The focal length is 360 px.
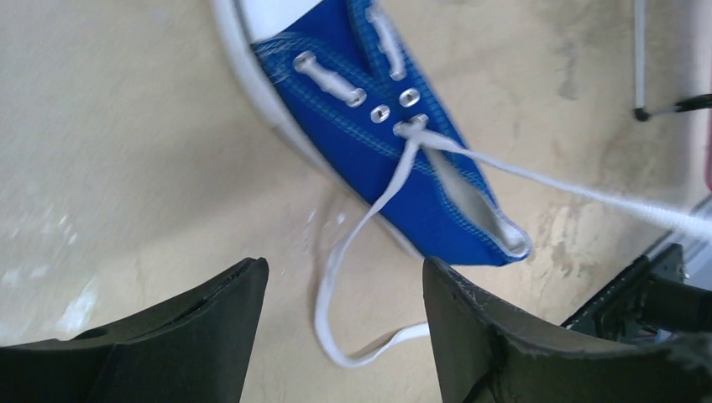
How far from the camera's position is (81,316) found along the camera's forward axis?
186 millimetres

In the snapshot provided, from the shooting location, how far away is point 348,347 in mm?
270

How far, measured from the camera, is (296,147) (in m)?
0.230

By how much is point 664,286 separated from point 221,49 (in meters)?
0.544

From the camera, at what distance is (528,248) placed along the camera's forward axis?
239 millimetres

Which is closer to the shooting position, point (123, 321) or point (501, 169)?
point (123, 321)

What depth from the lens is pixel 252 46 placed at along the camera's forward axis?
0.182m

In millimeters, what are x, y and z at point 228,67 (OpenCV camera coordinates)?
(-75, -78, 204)

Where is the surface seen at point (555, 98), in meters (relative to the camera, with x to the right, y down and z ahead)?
(0.187, -0.103, 0.346)

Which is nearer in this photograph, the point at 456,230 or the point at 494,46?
the point at 456,230

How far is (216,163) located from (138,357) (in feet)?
0.524

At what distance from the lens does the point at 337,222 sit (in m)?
0.251

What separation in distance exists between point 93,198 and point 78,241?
0.075 ft

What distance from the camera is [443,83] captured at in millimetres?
279

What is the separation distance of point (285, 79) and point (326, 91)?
22 millimetres

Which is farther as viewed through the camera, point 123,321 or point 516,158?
point 516,158

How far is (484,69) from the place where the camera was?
29.7 cm

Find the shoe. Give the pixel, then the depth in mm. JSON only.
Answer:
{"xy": [437, 201], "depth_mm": 237}
